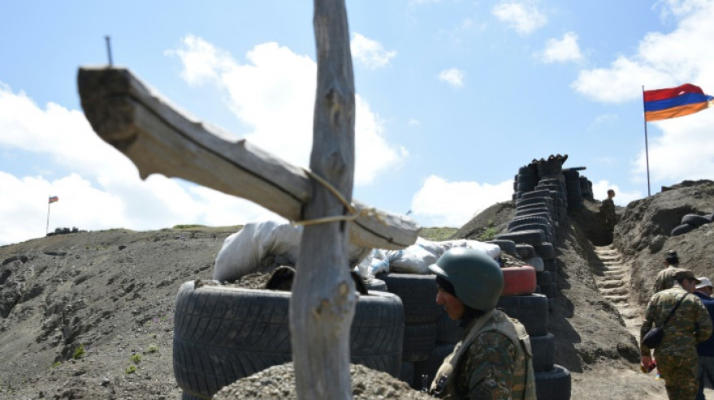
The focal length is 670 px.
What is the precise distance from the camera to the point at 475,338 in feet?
10.9

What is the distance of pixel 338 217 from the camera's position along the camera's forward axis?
230cm

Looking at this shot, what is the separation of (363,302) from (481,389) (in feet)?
4.00

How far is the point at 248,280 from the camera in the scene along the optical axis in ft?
17.8

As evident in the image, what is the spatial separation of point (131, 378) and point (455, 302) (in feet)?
15.8

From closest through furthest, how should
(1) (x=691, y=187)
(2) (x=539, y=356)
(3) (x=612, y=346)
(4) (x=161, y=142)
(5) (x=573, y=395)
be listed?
(4) (x=161, y=142)
(2) (x=539, y=356)
(5) (x=573, y=395)
(3) (x=612, y=346)
(1) (x=691, y=187)

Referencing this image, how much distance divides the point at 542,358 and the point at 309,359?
18.4 feet

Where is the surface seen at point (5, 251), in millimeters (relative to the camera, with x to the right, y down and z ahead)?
(-19664, 2907, 37128)

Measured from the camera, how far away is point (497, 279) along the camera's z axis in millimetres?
3486

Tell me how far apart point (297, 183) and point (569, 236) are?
16739 millimetres

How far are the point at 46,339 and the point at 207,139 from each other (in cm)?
1766

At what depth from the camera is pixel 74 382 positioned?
23.3 ft

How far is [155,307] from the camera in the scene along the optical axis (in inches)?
505

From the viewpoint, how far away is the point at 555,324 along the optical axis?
1150cm

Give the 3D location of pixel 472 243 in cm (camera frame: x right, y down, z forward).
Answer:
(143, 53, 833)

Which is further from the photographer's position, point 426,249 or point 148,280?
point 148,280

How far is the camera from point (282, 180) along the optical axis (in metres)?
2.24

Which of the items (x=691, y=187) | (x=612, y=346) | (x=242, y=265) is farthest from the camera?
(x=691, y=187)

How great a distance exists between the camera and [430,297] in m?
6.68

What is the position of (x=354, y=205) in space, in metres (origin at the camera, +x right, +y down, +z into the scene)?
(-0.01, 0.02, 2.49)

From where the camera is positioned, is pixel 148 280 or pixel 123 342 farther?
pixel 148 280

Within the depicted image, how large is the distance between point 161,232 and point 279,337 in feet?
92.3

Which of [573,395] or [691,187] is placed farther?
[691,187]
